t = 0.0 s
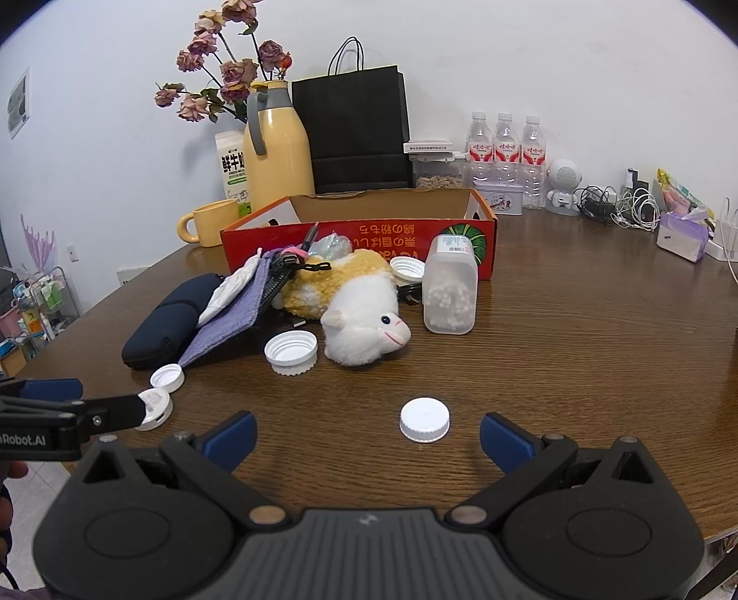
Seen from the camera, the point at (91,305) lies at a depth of 132.2 centimeters.
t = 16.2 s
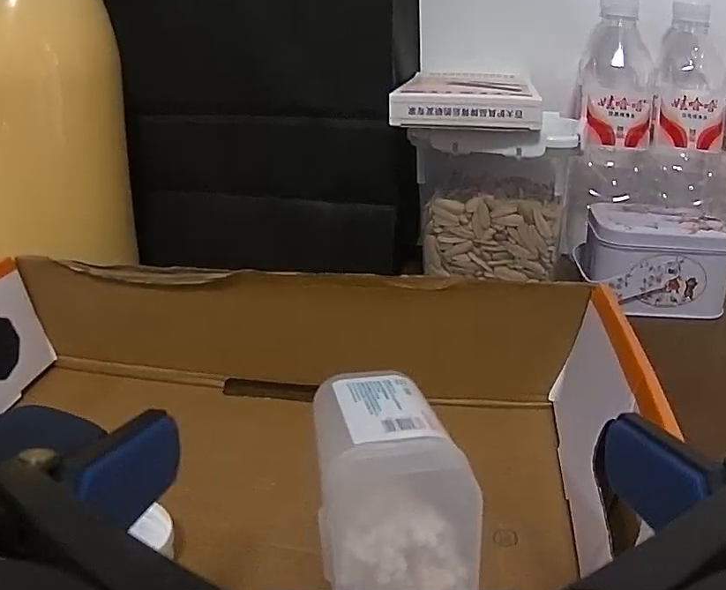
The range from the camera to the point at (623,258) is 42.3 centimeters.
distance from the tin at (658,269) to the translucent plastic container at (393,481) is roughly 31.0 centimeters
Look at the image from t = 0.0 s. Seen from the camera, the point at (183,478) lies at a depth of 6.8 centimeters.
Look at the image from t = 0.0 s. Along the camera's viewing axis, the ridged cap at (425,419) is 19.2 centimeters out.
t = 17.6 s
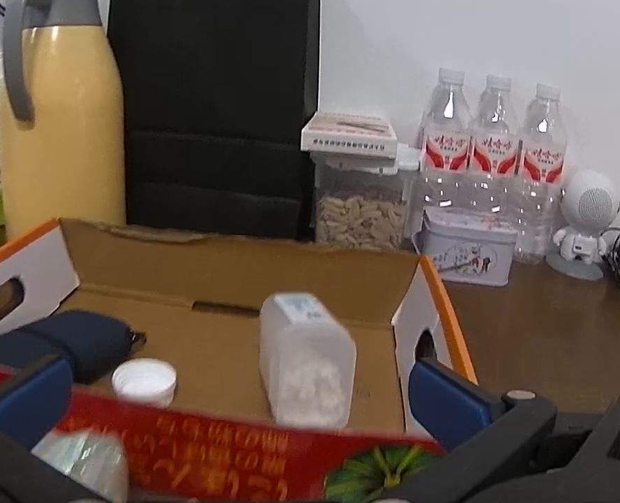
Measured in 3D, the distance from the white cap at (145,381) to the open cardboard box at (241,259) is 14.8 centimeters.
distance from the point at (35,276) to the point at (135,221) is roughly 23.9 centimeters
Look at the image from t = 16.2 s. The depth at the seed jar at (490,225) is 44.1 centimeters.
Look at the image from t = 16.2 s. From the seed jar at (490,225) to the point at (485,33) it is 18.8 centimeters.
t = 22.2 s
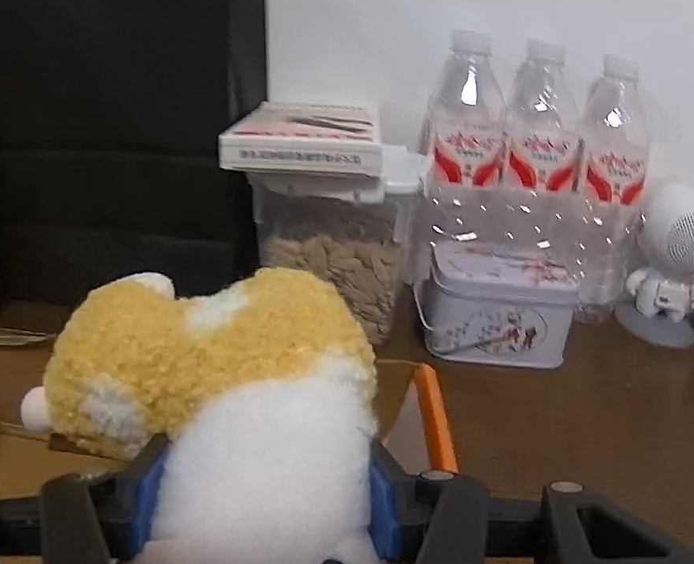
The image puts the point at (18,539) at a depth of 7.9 centimeters.
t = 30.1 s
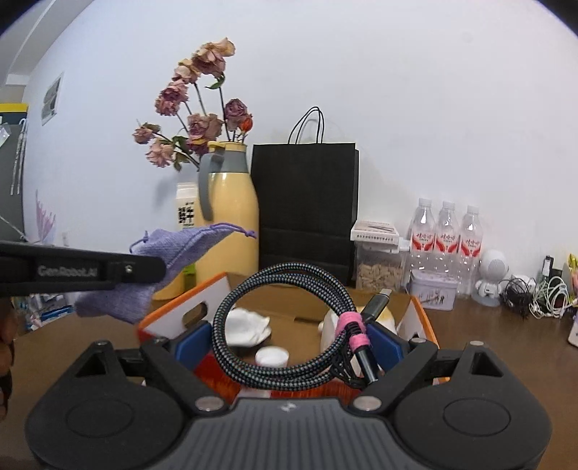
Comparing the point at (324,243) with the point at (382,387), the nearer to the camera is the point at (382,387).
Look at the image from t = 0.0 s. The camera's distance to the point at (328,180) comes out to 71.4 centimeters.
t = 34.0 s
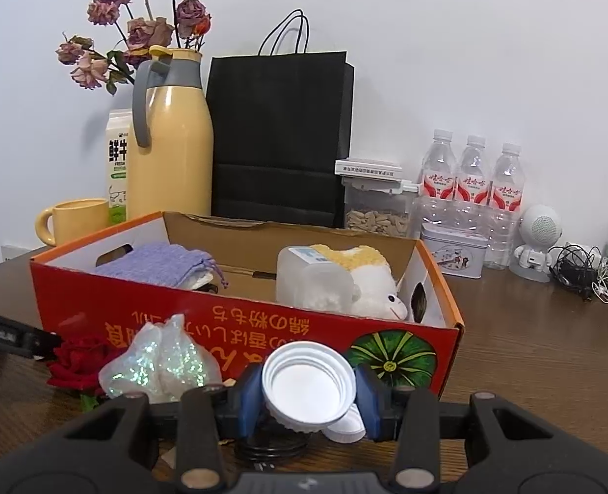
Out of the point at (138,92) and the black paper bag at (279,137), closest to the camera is the point at (138,92).
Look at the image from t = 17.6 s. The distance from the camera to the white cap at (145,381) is 30.9 centimeters.
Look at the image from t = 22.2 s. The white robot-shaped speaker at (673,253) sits 43.9 centimeters from the camera.
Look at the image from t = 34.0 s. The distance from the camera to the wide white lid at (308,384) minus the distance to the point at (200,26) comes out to -33.9 centimeters.
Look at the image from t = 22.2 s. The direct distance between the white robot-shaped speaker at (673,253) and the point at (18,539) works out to 49.2 centimeters.
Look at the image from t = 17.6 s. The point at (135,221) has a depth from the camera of 61.2 centimeters.
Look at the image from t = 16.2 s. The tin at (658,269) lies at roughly 41.8 centimeters from the camera.
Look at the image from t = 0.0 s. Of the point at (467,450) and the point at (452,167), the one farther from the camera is the point at (452,167).
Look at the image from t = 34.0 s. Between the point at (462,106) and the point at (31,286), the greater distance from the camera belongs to the point at (462,106).
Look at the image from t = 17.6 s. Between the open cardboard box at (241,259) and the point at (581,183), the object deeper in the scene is the point at (581,183).
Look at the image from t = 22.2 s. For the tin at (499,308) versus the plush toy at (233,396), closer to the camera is the plush toy.
